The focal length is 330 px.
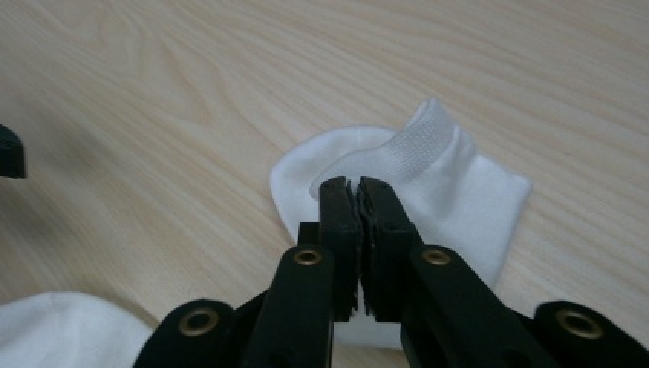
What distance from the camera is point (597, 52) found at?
0.179 m

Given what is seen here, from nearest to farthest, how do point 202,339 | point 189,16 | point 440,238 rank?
point 202,339 < point 440,238 < point 189,16

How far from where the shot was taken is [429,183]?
0.428 ft

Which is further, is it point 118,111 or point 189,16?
point 189,16

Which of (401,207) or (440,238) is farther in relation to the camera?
(440,238)

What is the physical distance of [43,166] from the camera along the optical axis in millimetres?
168

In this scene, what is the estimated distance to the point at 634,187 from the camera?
14.7 centimetres

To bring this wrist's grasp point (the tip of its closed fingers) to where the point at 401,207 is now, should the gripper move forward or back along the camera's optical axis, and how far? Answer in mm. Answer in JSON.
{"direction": "back", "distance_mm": 27}

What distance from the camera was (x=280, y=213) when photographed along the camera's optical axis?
148 mm

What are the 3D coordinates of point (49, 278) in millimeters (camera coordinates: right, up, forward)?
(-119, -41, 144)

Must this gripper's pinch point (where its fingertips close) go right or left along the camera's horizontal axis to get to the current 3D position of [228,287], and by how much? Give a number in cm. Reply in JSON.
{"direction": "left", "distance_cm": 4.8}

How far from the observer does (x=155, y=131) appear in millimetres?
173

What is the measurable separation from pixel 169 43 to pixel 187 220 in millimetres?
116

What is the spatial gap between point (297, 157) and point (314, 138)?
0.013 meters

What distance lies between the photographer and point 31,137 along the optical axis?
0.578 feet

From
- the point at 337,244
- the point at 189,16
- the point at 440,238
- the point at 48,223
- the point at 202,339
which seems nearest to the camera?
the point at 202,339

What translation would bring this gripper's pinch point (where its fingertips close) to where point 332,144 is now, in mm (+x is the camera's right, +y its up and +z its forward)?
(-5, 25, 44)

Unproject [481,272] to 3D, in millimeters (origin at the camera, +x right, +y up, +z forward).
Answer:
(63, -35, 133)

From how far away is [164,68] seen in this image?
191mm

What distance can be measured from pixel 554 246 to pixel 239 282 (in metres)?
0.132

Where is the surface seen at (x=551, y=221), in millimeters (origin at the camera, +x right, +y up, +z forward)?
(98, -16, 142)

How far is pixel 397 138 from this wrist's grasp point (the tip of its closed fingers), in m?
0.037

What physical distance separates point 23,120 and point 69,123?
2.7 cm

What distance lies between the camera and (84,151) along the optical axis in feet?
0.560

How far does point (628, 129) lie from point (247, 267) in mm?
190

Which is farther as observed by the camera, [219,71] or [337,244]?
[219,71]

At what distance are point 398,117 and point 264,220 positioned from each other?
8.4cm
